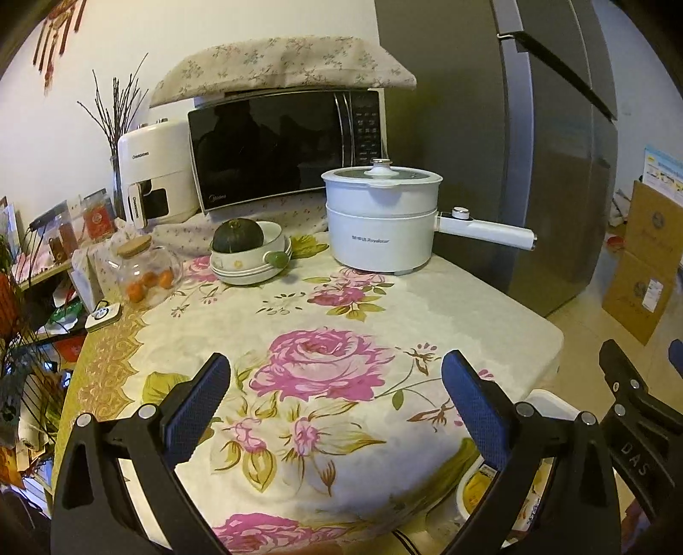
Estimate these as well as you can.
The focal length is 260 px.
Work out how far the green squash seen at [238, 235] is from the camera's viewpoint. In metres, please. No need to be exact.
0.47 m
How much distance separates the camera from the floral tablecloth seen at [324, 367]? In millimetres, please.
314 mm
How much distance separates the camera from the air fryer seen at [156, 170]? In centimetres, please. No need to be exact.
52 cm
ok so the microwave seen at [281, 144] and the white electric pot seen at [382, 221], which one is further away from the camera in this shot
The microwave
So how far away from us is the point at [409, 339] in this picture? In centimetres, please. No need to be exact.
34 cm
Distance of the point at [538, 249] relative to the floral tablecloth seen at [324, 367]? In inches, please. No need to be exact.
22 in
